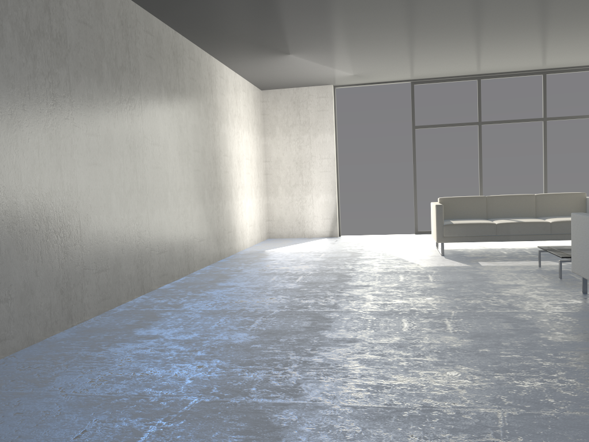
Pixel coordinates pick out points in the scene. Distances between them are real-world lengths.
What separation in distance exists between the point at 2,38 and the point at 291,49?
372cm

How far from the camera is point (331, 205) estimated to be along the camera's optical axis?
27.8 ft

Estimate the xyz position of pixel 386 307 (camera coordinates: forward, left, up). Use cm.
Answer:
(357, -64, -61)

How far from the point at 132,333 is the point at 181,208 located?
2.19 m

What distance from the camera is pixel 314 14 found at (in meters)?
4.86

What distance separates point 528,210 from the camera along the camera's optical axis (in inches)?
245

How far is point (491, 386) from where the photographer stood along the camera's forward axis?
2141 millimetres

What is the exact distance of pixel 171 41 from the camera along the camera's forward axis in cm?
509

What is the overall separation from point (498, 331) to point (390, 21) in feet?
11.5

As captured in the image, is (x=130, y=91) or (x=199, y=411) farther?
(x=130, y=91)

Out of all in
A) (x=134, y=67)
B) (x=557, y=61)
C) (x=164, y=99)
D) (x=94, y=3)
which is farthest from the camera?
(x=557, y=61)

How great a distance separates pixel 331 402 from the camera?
2057 millimetres

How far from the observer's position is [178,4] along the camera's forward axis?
447 cm

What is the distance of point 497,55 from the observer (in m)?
6.82

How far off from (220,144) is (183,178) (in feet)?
4.16

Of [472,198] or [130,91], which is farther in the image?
[472,198]

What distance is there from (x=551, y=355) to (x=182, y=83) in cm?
428

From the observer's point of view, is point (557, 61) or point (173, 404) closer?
point (173, 404)

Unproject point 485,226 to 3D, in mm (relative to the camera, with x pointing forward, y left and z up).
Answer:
(5756, -2158, -62)

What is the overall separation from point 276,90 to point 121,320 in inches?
229

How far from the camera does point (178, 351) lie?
2.79 m

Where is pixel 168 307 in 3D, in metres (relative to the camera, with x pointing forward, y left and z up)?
(3.87, 0.95, -0.65)

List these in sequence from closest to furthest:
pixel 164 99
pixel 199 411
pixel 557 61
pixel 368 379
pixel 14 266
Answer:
1. pixel 199 411
2. pixel 368 379
3. pixel 14 266
4. pixel 164 99
5. pixel 557 61
